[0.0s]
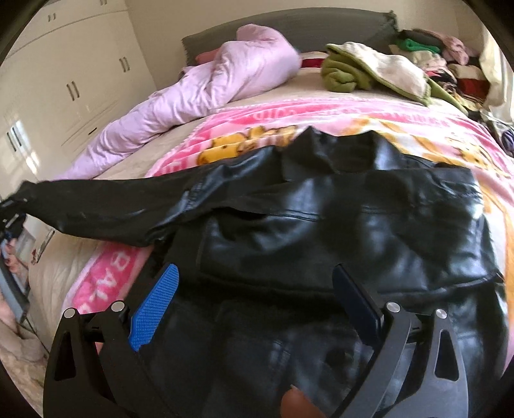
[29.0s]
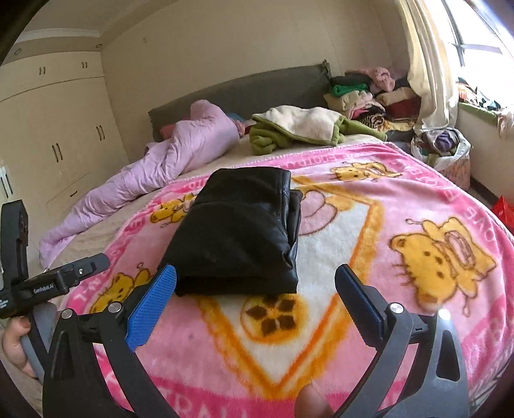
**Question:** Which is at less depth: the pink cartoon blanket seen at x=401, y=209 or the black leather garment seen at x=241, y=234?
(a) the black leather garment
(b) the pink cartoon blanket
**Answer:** (a)

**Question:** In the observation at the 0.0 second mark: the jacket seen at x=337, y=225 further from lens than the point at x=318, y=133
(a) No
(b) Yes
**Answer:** (a)

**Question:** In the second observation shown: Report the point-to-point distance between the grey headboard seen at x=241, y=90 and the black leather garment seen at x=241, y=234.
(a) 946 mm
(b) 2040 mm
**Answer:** (b)

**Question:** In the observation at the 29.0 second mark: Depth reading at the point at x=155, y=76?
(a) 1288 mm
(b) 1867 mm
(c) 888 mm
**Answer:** (b)

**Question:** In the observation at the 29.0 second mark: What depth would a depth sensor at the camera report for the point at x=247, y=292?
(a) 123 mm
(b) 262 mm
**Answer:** (b)

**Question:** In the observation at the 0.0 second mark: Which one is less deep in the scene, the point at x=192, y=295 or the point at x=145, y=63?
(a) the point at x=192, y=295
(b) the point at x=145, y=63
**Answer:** (a)

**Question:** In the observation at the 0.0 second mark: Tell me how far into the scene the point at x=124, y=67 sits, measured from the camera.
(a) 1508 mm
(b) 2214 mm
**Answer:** (a)

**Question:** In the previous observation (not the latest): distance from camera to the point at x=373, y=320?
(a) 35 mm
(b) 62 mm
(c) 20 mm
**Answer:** (b)

